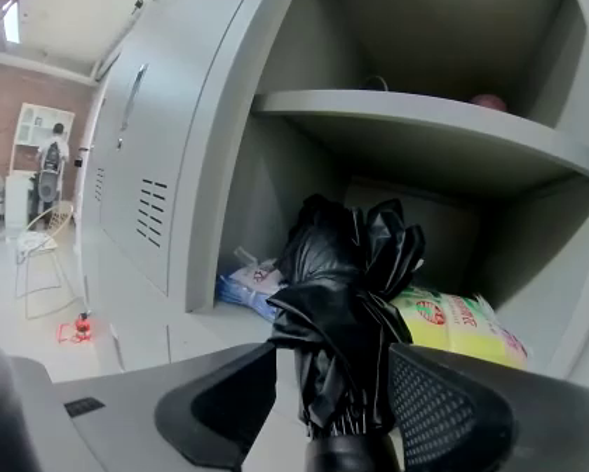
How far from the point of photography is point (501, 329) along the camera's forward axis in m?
0.13

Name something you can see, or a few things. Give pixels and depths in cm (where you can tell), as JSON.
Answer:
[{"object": "yellow packet", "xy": [463, 322], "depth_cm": 13.9}, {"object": "black folded umbrella", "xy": [344, 283]}]

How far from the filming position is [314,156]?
0.33 meters

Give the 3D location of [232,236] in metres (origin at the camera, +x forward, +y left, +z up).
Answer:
(0.232, 0.068, -0.001)

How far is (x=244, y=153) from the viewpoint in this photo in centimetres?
21.3

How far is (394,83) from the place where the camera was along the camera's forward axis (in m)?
0.40

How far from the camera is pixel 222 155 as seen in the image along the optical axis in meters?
0.16

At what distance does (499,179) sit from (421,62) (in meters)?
0.30

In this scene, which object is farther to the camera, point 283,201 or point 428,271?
point 428,271

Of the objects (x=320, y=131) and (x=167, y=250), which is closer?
(x=167, y=250)

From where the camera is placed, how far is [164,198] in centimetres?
18.4

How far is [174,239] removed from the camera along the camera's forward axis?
17.6cm

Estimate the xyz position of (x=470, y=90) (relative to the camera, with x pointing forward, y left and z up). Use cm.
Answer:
(30.4, -36.1, 32.0)

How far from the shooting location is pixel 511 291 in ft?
0.58

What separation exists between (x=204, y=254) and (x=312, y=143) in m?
0.23

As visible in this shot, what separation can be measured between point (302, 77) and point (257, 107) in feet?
0.32

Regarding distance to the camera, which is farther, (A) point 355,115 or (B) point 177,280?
(B) point 177,280

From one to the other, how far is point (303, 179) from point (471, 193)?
31.1 centimetres
